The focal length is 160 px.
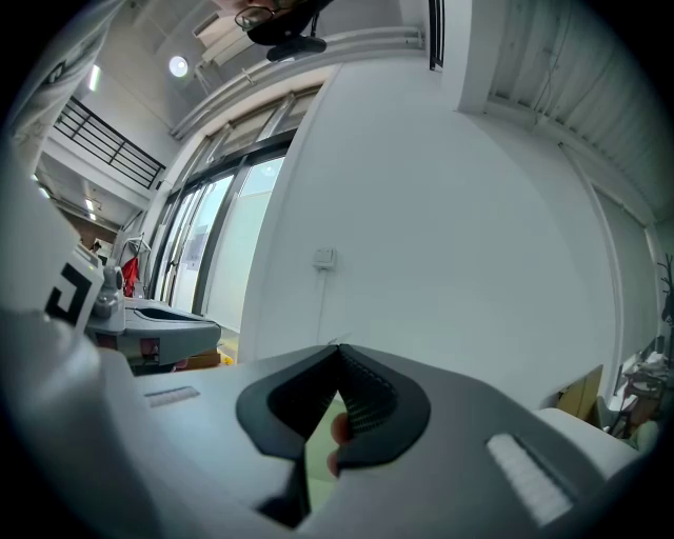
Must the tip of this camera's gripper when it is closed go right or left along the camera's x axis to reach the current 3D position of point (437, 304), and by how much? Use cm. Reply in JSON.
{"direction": "right", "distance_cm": 34.5}

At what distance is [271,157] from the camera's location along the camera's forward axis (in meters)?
1.470

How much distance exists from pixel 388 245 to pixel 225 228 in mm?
1543

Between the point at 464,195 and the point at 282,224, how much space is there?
0.839 m

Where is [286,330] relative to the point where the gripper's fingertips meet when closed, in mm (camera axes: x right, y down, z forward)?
(-203, 199, 497)

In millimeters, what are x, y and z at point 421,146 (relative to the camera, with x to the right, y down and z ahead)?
(425, -621, 646)

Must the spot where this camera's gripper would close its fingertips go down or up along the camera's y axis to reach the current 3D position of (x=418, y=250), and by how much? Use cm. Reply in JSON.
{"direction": "up", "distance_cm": 11.8}

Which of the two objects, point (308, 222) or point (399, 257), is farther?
point (308, 222)

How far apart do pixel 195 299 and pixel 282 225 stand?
4.040ft

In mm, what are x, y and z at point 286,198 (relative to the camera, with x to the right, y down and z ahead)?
(-271, -363, 772)

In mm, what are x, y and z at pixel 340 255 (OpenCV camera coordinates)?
(7, -49, 624)

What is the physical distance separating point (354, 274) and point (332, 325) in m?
0.208

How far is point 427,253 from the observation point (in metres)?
0.537

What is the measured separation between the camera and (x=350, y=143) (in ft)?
2.510

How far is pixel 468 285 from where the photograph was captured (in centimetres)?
47.1

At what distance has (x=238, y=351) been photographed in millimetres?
614

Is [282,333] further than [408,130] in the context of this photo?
No

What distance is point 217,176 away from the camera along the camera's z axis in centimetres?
171.8

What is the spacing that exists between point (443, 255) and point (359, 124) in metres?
0.931

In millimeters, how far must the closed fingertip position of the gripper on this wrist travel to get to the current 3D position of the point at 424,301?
502

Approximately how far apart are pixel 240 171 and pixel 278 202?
1270 mm

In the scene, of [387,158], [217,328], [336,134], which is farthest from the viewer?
[336,134]

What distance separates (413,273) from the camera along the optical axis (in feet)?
1.754

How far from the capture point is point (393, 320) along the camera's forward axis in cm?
51.6

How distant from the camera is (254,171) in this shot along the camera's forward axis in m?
1.512

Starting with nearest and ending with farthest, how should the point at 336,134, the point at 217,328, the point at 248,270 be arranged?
the point at 217,328
the point at 336,134
the point at 248,270

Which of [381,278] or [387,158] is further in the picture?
[387,158]
